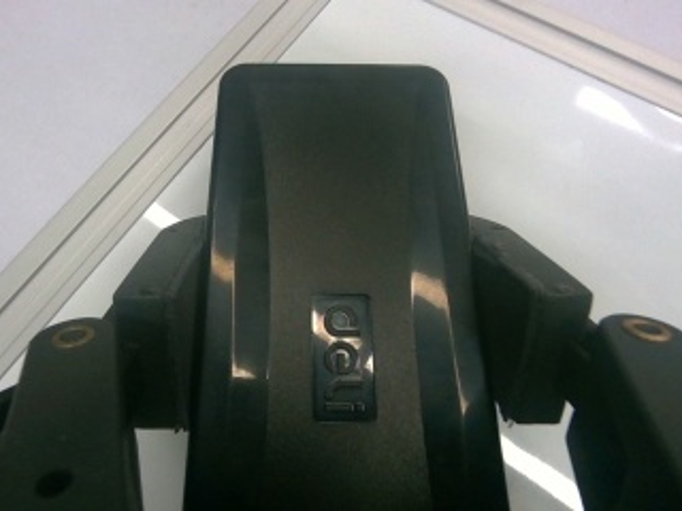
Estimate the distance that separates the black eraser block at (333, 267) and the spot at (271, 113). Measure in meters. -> A straight line from the black eraser block at (333, 267) to the spot at (271, 113) would be 0.032 m long.
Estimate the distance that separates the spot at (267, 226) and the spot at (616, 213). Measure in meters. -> A straight line from the spot at (267, 226) to the spot at (616, 213) would be 0.095 m long.
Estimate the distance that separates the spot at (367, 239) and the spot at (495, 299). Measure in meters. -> A straight line from the spot at (367, 239) to the spot at (495, 299) would be 0.023 m long.
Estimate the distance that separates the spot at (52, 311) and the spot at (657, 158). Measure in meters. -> A straight line from the spot at (52, 311) to the spot at (657, 158) would be 0.162 m long.
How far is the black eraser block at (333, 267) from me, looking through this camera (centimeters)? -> The black eraser block at (333, 267) is at a depth of 7.7 cm.
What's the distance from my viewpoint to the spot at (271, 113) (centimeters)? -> The spot at (271, 113) lies at roughly 8.6 cm from the camera.
